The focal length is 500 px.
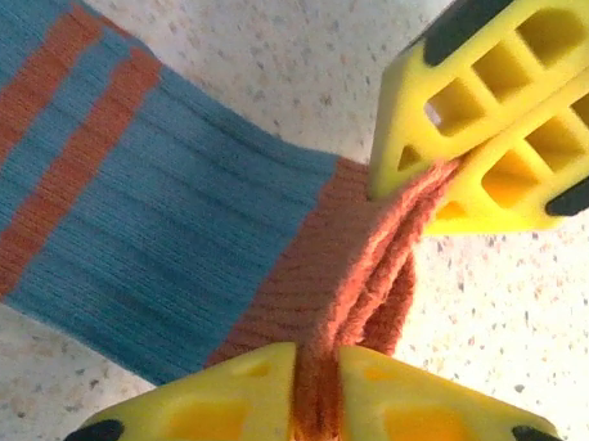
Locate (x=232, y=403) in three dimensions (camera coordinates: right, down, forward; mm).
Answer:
(-9, 26, 72)

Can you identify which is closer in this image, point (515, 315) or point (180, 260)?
point (180, 260)

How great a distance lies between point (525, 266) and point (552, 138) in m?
0.113

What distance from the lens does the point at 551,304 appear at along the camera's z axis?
20.9 cm

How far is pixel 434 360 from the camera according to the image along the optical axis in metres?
0.185

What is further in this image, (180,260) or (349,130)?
(349,130)

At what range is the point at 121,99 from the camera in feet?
0.466

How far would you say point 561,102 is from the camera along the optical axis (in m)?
0.099

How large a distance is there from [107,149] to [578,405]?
0.210 m

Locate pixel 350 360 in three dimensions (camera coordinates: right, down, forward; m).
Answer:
(0.009, 0.023, 0.083)

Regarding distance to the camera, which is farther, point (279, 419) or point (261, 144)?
point (261, 144)

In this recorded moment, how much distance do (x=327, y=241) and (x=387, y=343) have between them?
2.7 centimetres

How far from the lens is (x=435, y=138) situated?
0.107m

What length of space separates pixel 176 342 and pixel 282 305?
0.131 feet

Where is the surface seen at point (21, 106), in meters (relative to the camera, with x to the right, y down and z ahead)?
(-0.072, -0.030, 0.132)

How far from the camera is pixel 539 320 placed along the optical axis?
0.677ft

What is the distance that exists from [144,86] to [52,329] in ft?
0.237

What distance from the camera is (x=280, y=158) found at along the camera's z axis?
154 millimetres

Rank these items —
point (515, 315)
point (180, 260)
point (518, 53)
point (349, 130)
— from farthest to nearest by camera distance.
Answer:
1. point (515, 315)
2. point (349, 130)
3. point (180, 260)
4. point (518, 53)

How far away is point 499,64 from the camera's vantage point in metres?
0.101

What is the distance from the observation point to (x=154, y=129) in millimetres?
146

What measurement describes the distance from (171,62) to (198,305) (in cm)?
7.5

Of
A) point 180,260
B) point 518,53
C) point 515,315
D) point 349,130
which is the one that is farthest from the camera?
point 515,315
